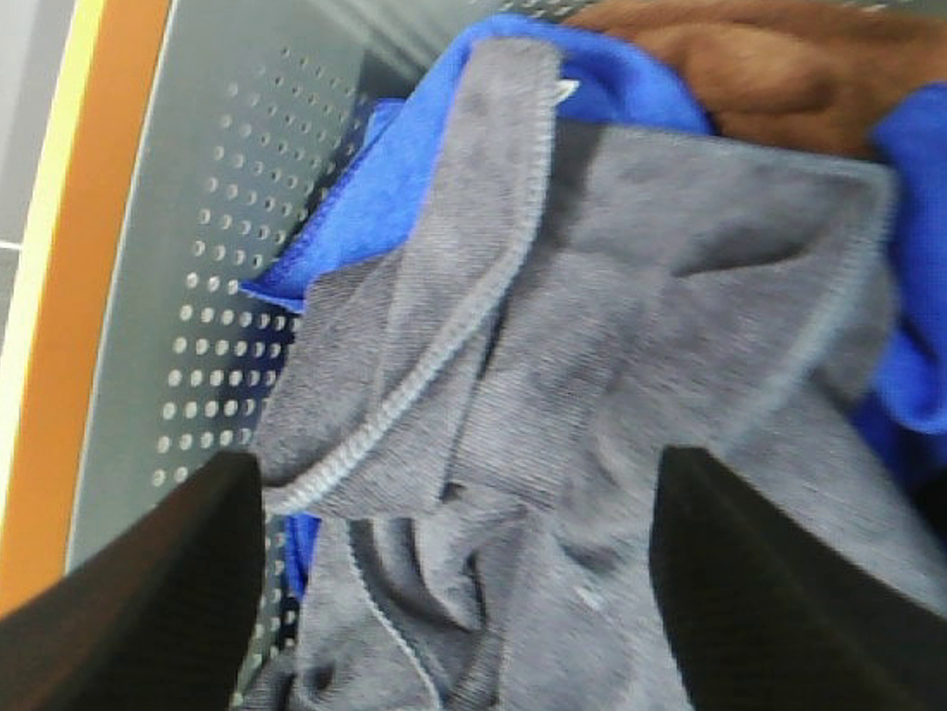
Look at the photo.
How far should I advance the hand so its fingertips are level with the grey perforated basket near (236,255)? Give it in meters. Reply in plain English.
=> Counting only the direction the gripper points, the grey perforated basket near (236,255) is ahead of the jaw tips by 0.165 m.
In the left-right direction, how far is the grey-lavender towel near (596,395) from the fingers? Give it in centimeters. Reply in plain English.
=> To be in line with the grey-lavender towel near (596,395), the fingertips should slide 4.0 cm right.
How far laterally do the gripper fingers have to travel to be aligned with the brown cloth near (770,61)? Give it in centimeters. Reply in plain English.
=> With respect to the gripper tips, the lateral displacement of the brown cloth near (770,61) is 11.0 cm right.
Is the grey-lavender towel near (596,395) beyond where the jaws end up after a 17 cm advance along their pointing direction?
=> no
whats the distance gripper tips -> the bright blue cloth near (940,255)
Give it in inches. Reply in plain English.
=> The distance separating the bright blue cloth near (940,255) from the fingertips is 6.9 in.
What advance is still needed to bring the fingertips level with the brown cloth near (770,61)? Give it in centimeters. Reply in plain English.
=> Measured along the approach axis, the fingertips are short of the brown cloth near (770,61) by 19.7 cm.
